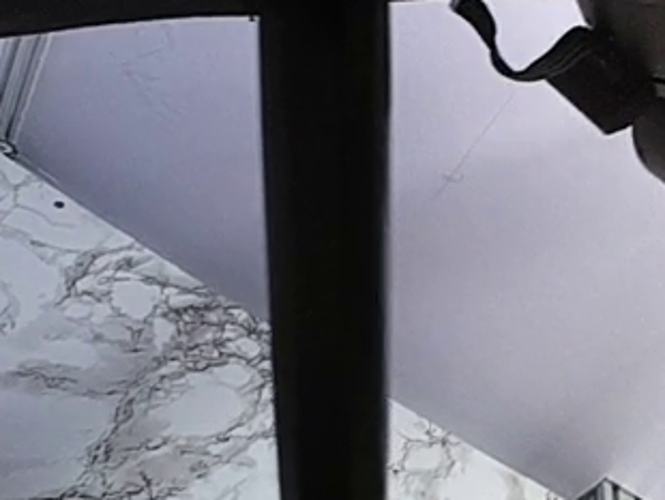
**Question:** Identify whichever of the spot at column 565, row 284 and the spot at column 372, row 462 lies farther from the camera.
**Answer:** The spot at column 565, row 284.

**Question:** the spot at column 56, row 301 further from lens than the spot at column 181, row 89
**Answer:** Nope.

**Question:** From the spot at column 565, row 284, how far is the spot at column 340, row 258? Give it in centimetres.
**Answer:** 59.9 cm.

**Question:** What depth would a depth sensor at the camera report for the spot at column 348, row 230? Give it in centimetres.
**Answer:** 4.9 cm.

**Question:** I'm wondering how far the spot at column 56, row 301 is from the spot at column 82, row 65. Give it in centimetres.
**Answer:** 29.1 cm.

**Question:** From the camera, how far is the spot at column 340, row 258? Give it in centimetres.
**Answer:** 4.9 cm.

